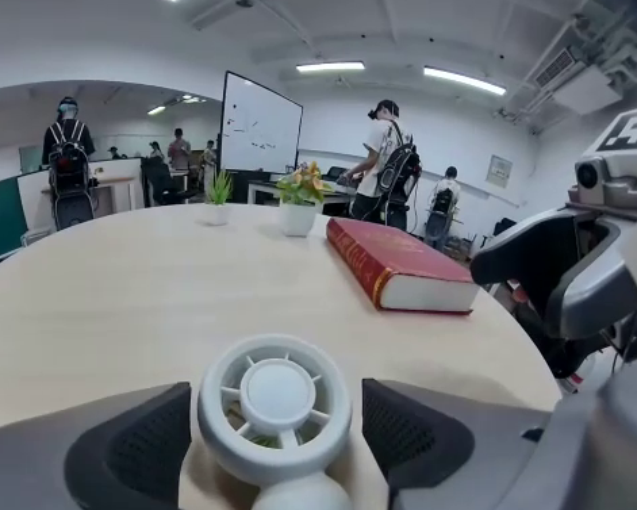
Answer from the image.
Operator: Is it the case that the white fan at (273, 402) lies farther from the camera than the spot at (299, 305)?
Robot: Nope
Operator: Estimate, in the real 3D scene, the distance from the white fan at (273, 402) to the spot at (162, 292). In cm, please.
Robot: Roughly 18.9 centimeters in a straight line.
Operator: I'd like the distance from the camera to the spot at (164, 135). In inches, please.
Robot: That's 164.5 inches.
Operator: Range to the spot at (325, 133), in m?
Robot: Depth: 4.444 meters.
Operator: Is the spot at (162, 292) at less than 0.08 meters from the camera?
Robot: Nope
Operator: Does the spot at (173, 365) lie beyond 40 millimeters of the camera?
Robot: Yep
